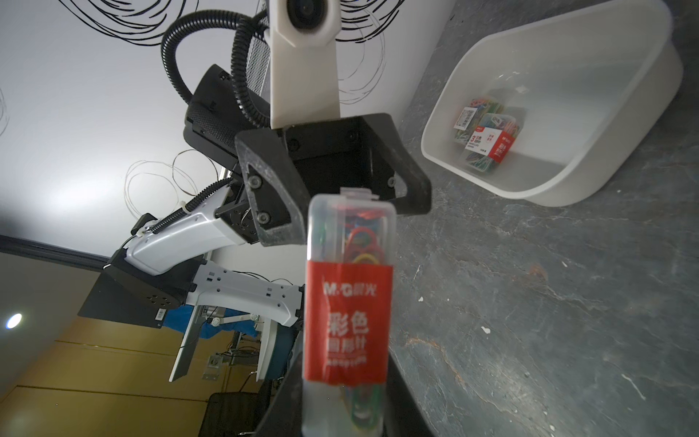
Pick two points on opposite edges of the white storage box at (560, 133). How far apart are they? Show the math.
Actual span: about 18.8 cm
Edges: (530, 24), (579, 200)
Apparent span = sqrt((579 - 530)^2 + (200 - 24)^2) = 183 px
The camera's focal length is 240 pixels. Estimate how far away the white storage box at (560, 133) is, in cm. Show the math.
Depth = focal length * actual span / apparent span = 240 * 18.8 / 183 = 24.7 cm
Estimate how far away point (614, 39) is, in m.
0.219
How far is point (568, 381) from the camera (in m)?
0.206
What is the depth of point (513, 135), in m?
0.313
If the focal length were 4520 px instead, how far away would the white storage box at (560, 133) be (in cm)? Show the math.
Depth = focal length * actual span / apparent span = 4520 * 18.8 / 183 = 464.3 cm
